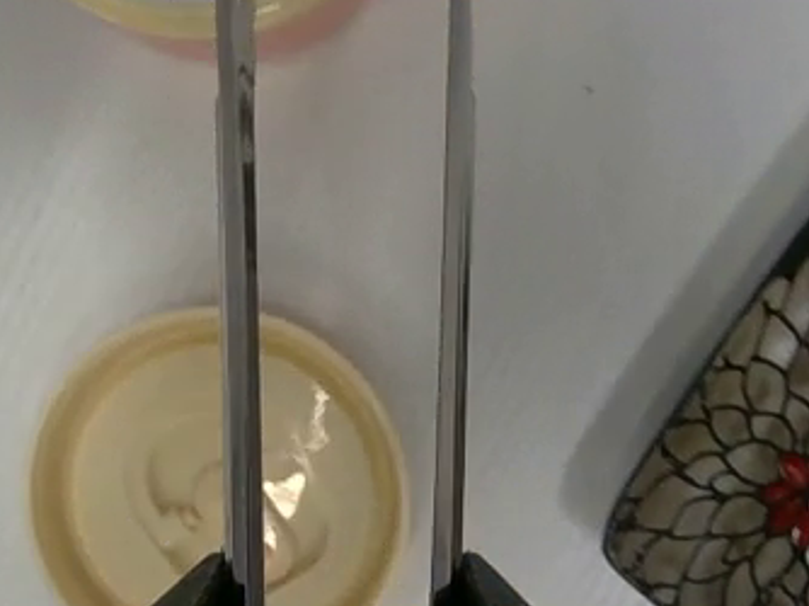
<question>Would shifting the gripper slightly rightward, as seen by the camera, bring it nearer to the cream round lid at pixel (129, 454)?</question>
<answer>No.</answer>
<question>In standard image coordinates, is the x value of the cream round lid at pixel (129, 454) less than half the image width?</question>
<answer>Yes.</answer>
